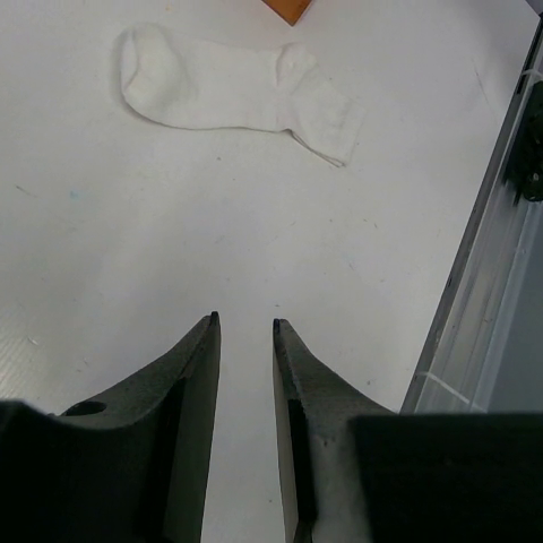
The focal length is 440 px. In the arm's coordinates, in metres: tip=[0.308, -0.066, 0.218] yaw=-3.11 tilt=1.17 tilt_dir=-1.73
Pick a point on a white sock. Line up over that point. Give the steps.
White sock: pixel (182, 82)
Going straight down, the gripper lands at: (141, 359)
Error right in the image ~ 0.015 m
Error up in the image ~ 0.242 m
Image right, in the arm's axes = (cos(yaw), sin(yaw)) = (cos(-3.11), sin(-3.11)) = (-1.000, -0.032)
Image up, in the arm's axes = (-sin(yaw), cos(yaw)) = (0.032, -1.000)
Move = error right * image right + error up * image up = 0.015 * (-1.000, -0.032) + 0.242 * (0.032, -1.000) = (-0.007, -0.242) m
New position = tip + move = (0.308, -0.066) + (-0.007, -0.242) = (0.301, -0.308) m
Distance to move = sqrt((-0.007)**2 + (-0.242)**2) = 0.242 m
Lined up before the move (within 0.02 m)? 0.242 >= 0.02, so no
